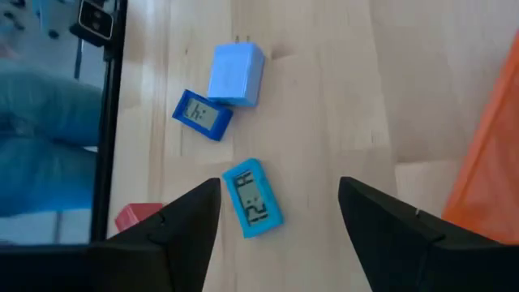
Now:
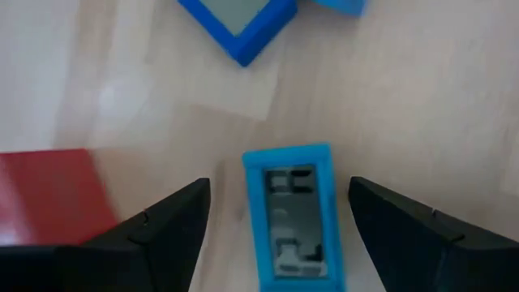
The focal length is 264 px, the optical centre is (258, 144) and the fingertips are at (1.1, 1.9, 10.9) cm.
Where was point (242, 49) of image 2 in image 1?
[213, 134]
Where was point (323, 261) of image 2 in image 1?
[266, 210]
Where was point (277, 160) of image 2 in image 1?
[236, 172]
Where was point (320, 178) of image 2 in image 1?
[255, 174]
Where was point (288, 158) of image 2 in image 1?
[240, 169]
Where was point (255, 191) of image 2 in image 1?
[231, 188]
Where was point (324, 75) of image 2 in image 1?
[251, 135]
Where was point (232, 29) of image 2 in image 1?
[208, 128]
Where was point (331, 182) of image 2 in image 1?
[259, 173]
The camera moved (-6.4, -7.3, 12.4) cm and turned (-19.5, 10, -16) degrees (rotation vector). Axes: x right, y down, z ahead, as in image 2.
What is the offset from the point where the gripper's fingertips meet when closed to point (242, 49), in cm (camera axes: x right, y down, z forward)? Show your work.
Match in image 1: (213, 134)
Lens distortion: small
Without the rotation = (213, 134) rotated by (19.5, -10, 16) degrees = (177, 16)
Disparity in x = 177 - 242 = -65 px
Pixels from centre = 177 - 258 = -81 px
Depth = (focal length * move right - pixels from centre * move ahead) / disparity = (264 * (-6.4) - (-81) * 12.4) / (-65) = (-1689.6 - (-1004.4)) / (-65) = -685.2 / (-65) = 10.5 cm
Right of the camera = (x - centre x) * depth / focal length = (242 - 258) * 10.5 / 264 = -0.6 cm
Down from the camera = (y - centre y) * depth / focal length = (49 - 144) * 10.5 / 264 = -3.8 cm
From the fingertips = (right, down, depth) - fingertips = (-0.6, -3.8, 10.5) - (1.1, 1.9, 10.9) = (-1.7, -5.7, -0.4) cm
Between the fingers? no
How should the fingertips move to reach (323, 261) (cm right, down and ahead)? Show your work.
Match in image 1: (266, 210)
Lens distortion: small
Without the rotation = (266, 210) rotated by (19.5, -10, 16) degrees = (214, 113)
Disparity in y = 113 - 261 = -148 px
Pixels from centre = 113 - 144 = -31 px
Depth = (focal length * move down - pixels from centre * move ahead) / disparity = (264 * (-7.3) - (-31) * 12.4) / (-148) = (-1927.2 - (-384.4)) / (-148) = -1542.8 / (-148) = 10.4 cm
Right of the camera = (x - centre x) * depth / focal length = (323 - 258) * 10.4 / 264 = 2.6 cm
Down from the camera = (y - centre y) * depth / focal length = (261 - 144) * 10.4 / 264 = 4.6 cm
From the fingertips = (right, down, depth) - fingertips = (2.6, 4.6, 10.4) - (1.1, 1.9, 10.9) = (1.5, 2.7, -0.5) cm
Between the fingers? no
